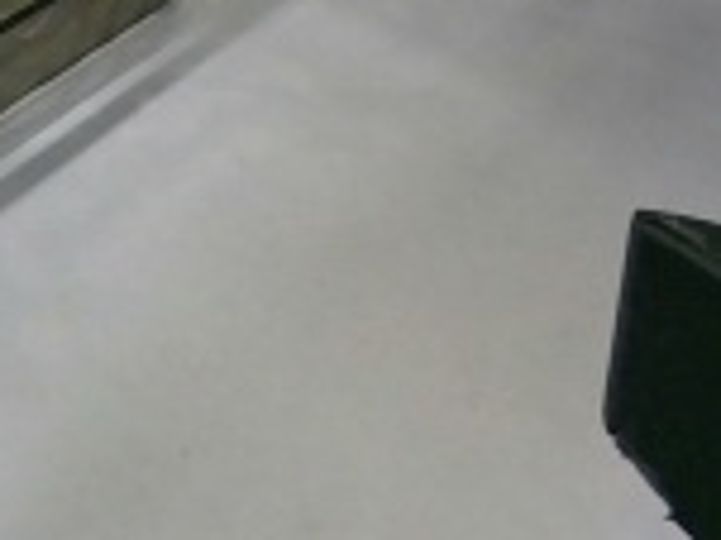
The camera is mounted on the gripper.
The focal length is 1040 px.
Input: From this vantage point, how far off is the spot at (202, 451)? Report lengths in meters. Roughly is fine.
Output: 0.22 m.
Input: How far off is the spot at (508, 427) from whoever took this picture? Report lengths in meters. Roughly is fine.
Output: 0.25 m.
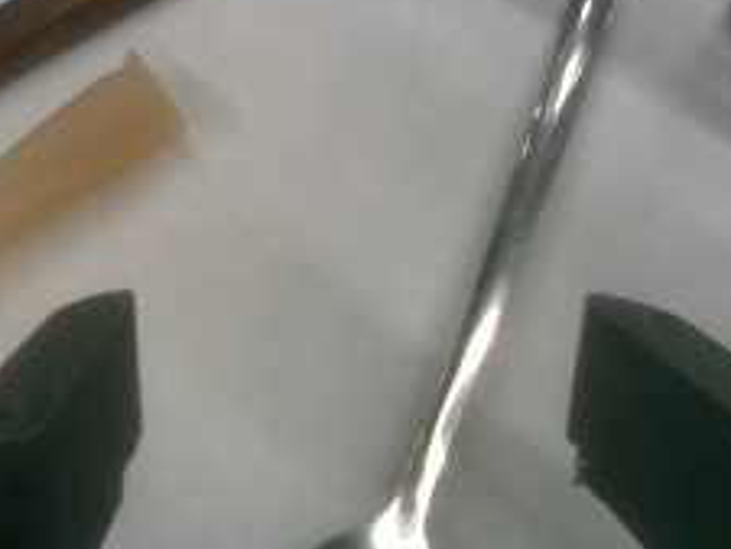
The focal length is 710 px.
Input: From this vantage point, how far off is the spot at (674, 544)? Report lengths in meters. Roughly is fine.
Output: 0.08 m.
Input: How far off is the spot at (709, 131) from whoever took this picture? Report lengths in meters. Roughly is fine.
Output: 0.16 m.
